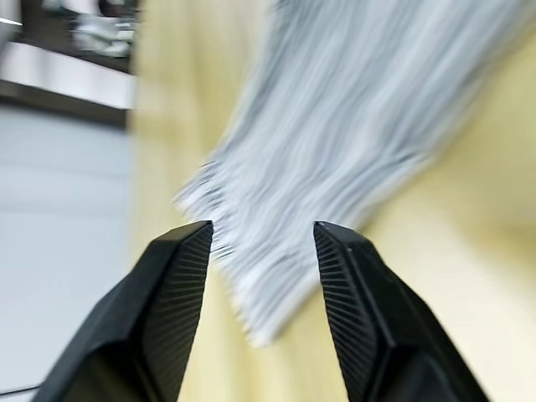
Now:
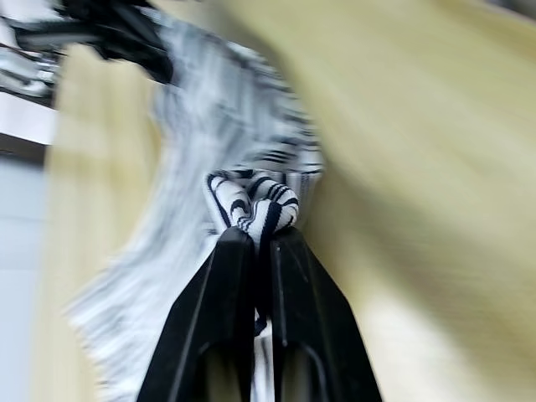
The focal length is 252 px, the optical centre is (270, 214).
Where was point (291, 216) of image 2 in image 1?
moved
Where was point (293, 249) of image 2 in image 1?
on the gripper
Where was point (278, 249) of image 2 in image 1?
on the gripper
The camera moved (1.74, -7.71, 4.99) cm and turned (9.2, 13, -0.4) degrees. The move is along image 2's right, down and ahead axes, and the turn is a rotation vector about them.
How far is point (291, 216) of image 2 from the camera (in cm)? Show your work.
Same point in image 1: it moved, so can't triangulate
Depth ~ 8.3 cm
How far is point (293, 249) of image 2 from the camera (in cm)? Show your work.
Same point in image 1: it moves with the camera, so can't triangulate
Depth ~ 6.9 cm
